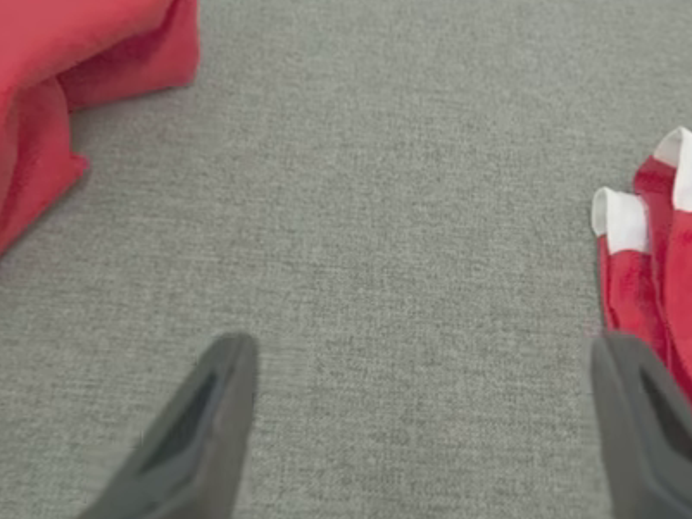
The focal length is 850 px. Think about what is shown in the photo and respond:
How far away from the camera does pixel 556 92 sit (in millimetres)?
278

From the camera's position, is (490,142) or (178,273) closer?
(178,273)

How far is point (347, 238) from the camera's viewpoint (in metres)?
0.227

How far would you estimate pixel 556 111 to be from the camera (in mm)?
271

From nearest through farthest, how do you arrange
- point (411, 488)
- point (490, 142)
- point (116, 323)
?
point (411, 488)
point (116, 323)
point (490, 142)

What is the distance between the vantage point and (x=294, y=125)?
0.841 feet

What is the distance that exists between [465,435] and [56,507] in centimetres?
8.8

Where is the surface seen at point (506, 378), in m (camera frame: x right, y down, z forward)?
(0.038, 0.029, 0.201)

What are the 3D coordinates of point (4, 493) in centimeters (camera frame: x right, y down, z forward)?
(-7.0, 4.9, 17.8)

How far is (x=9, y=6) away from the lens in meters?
0.216

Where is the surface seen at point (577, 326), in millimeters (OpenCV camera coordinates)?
(59, 17, 212)

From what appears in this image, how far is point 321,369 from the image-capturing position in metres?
0.200

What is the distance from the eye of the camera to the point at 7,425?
18.7 cm

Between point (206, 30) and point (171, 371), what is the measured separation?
0.138m

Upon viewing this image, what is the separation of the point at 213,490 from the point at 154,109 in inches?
7.47

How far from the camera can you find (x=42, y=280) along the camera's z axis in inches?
8.35

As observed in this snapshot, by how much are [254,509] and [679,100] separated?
19.9cm

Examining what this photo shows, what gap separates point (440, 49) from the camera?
11.45 inches

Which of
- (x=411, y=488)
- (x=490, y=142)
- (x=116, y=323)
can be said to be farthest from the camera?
(x=490, y=142)

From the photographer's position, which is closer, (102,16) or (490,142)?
(102,16)

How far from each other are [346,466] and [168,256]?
7.3 cm

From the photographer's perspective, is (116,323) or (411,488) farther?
(116,323)

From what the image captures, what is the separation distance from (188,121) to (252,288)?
2.62 inches
